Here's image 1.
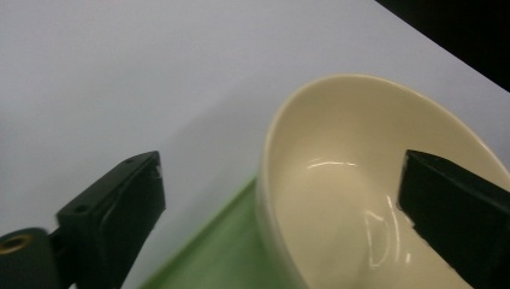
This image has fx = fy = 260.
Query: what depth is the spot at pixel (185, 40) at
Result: 0.20 m
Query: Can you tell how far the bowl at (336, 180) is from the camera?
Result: 0.17 m
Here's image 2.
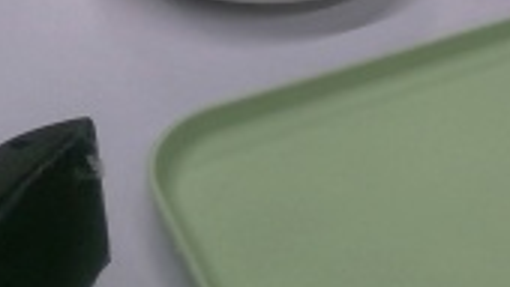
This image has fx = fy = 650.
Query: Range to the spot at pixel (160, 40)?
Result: 0.32 m
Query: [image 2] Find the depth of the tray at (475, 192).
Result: 0.24 m
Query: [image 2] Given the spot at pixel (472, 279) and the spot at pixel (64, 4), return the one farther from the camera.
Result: the spot at pixel (64, 4)
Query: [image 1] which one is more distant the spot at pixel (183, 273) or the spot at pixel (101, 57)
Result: the spot at pixel (101, 57)
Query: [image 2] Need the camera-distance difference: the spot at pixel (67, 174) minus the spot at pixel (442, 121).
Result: -0.18 m
